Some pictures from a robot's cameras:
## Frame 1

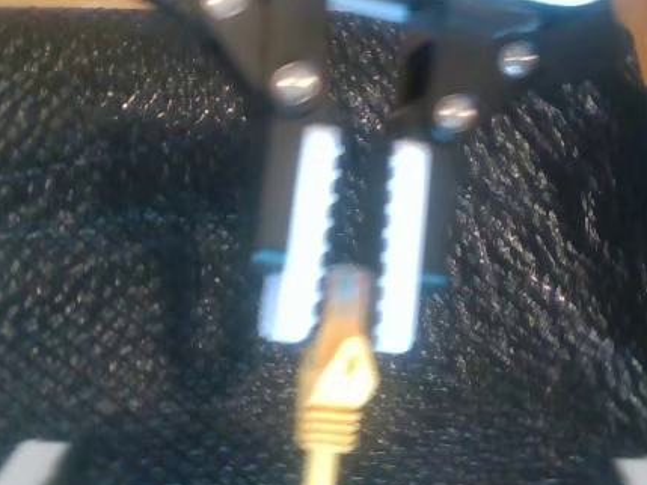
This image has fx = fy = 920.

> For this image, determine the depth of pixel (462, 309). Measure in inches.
19.6
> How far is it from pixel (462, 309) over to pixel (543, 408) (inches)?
2.7
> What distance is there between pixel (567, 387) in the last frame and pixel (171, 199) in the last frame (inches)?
9.3
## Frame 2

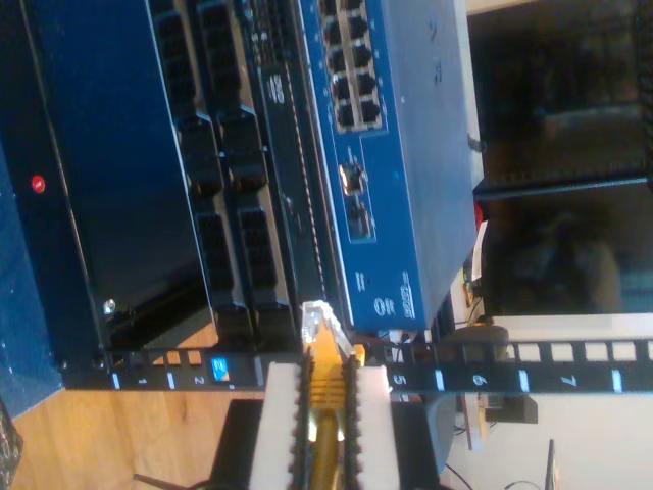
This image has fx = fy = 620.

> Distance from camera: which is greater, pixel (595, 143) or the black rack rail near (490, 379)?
pixel (595, 143)
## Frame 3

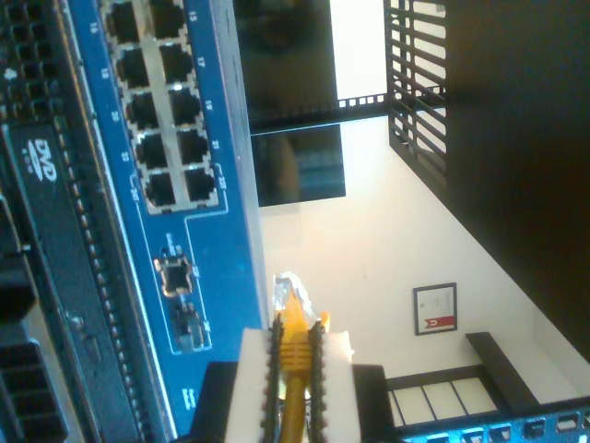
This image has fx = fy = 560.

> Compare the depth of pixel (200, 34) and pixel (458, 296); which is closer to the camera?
pixel (200, 34)
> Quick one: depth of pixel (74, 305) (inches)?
7.9
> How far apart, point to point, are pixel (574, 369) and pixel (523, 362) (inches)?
12.8
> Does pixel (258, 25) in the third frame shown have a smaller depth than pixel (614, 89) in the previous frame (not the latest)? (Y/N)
N
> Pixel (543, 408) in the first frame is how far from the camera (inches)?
19.2
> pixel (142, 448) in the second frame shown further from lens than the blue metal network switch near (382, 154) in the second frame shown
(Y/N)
Y
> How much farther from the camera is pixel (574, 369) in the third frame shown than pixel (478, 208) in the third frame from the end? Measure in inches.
101.6
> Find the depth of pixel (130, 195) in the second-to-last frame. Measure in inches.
20.8
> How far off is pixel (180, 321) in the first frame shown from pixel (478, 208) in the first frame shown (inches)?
7.0
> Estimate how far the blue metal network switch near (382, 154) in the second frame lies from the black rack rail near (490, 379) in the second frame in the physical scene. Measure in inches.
5.3
